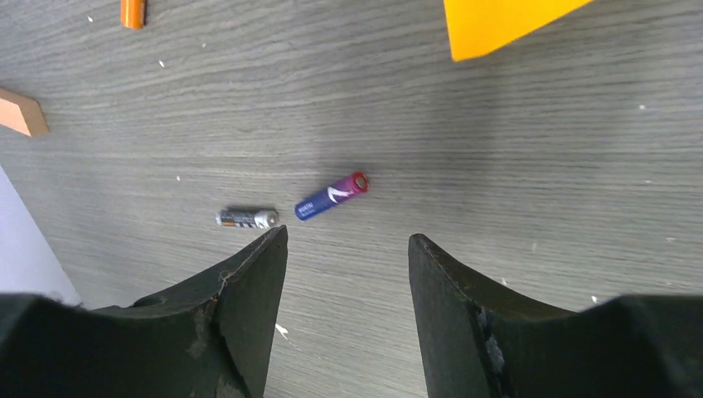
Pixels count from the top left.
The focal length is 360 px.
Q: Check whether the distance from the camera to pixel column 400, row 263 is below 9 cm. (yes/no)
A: No
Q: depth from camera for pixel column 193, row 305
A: Somewhere near 7.2 cm.
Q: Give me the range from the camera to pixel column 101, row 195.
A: Maybe 29.1 cm.
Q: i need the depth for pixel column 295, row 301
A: About 23.7 cm.
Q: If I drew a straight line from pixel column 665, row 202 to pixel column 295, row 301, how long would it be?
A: About 19.7 cm apart.
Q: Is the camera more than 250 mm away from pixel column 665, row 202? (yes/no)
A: No
